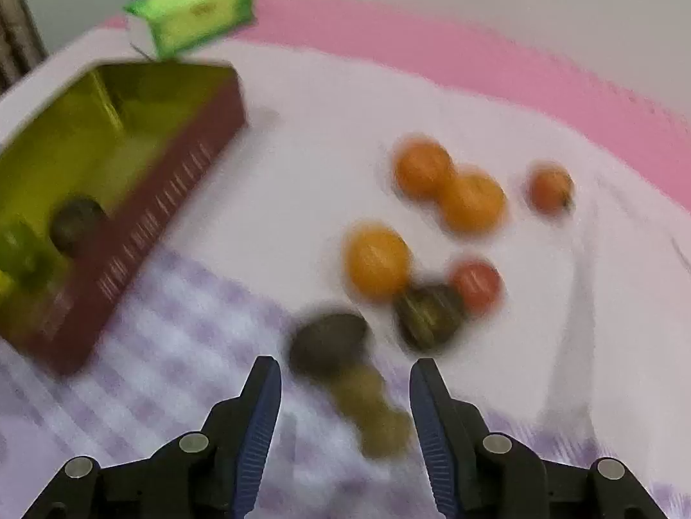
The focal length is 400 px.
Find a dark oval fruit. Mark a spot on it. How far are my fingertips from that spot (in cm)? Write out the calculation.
Where the fingertips would meet: pixel (346, 374), depth ≈ 12.9 cm
Dark oval fruit: pixel (329, 338), depth ≈ 16.9 cm
Ahead = object depth − fingertip depth = 16.9 − 12.9 = 4.0 cm
Right of the fingertips ≈ -0.7 cm
Down from the fingertips ≈ -0.5 cm
Total distance = √(ahead² + right² + down²) = √(4.0² + (-0.7)² + (-0.5)²) = 4.1 cm
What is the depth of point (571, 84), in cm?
33.4
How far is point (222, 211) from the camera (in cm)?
24.1
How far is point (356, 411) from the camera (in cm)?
16.1
